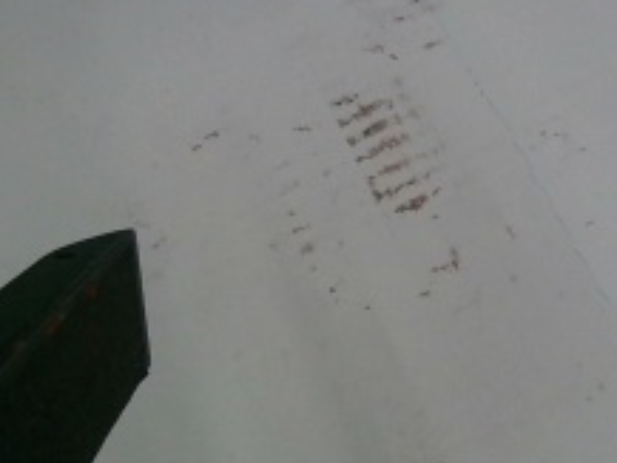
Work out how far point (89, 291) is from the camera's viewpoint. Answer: ~8.2 centimetres
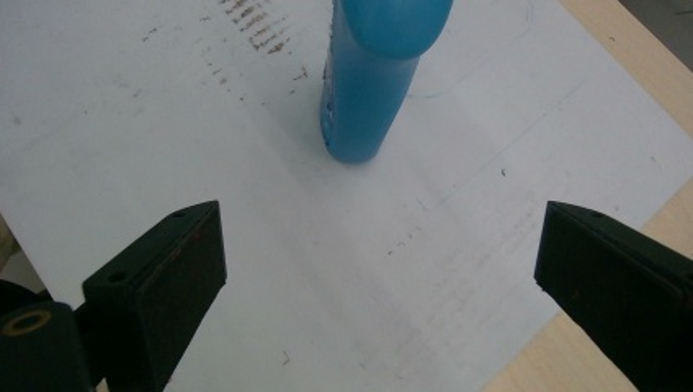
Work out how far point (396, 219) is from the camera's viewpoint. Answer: ~27.4 centimetres
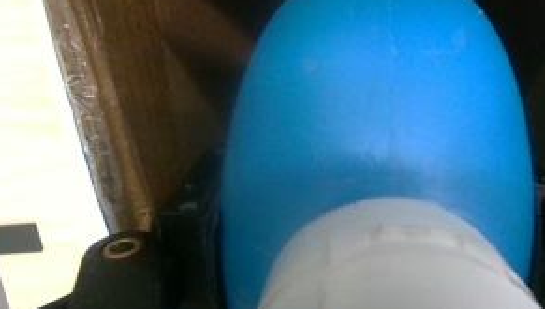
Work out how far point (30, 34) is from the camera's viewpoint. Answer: ~26.0 centimetres
